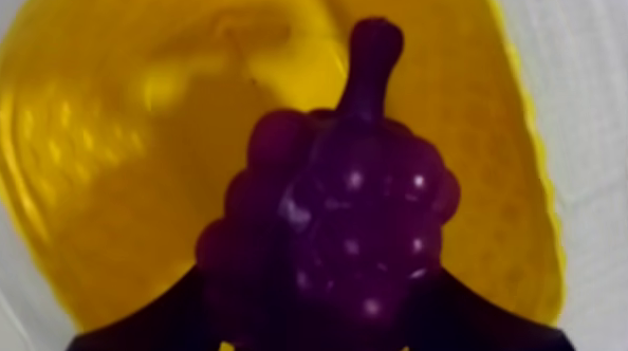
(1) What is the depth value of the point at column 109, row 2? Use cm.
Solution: I'd estimate 14.7 cm.
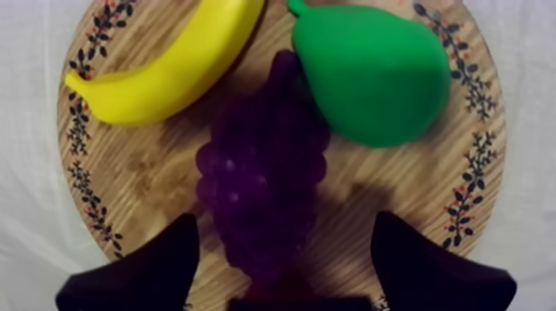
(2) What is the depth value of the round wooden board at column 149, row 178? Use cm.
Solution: I'd estimate 22.2 cm.
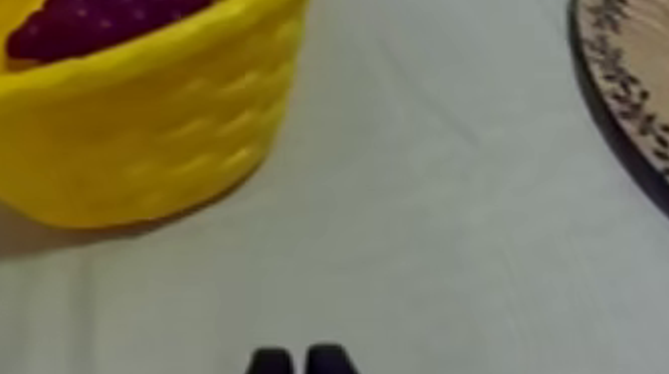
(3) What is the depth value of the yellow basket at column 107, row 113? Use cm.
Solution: I'd estimate 27.7 cm.
